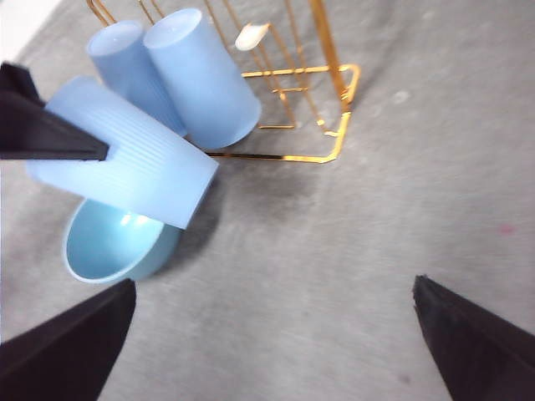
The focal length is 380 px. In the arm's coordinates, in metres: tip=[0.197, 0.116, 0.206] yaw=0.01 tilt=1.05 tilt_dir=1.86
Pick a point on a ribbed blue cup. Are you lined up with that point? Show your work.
Ribbed blue cup: at (115, 49)
Going straight down, the gripper lands at: (389, 384)
Gap right in the picture ≈ -0.165 m
Gap up in the picture ≈ 0.260 m
Picture right, in the arm's axes = (cos(yaw), sin(yaw)) = (cos(0.01), sin(0.01)) = (1.000, 0.010)
Picture up, in the arm's axes = (-sin(yaw), cos(yaw)) = (-0.010, 1.000)
Move = gap right * picture right + gap up * picture up = -0.165 * (1.000, 0.010) + 0.260 * (-0.010, 1.000) = (-0.168, 0.258) m
New position = tip + move = (0.197, 0.116) + (-0.168, 0.258) = (0.029, 0.374) m
Length of the move = sqrt((-0.168)^2 + 0.258^2) = 0.308 m
Lined up (within 0.02 m)? 0.308 >= 0.02, so no
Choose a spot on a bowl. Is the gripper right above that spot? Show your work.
Bowl: at (114, 244)
Going straight down, the gripper lands at: (389, 384)
Gap right in the picture ≈ -0.258 m
Gap up in the picture ≈ 0.148 m
Picture right, in the arm's axes = (cos(yaw), sin(yaw)) = (cos(0.01), sin(0.01)) = (1.000, 0.010)
Picture up, in the arm's axes = (-sin(yaw), cos(yaw)) = (-0.010, 1.000)
Move = gap right * picture right + gap up * picture up = -0.258 * (1.000, 0.010) + 0.148 * (-0.010, 1.000) = (-0.259, 0.145) m
New position = tip + move = (0.197, 0.116) + (-0.259, 0.145) = (-0.062, 0.261) m
Length of the move = sqrt((-0.259)^2 + 0.145^2) = 0.297 m
Lined up (within 0.02 m)? 0.297 >= 0.02, so no
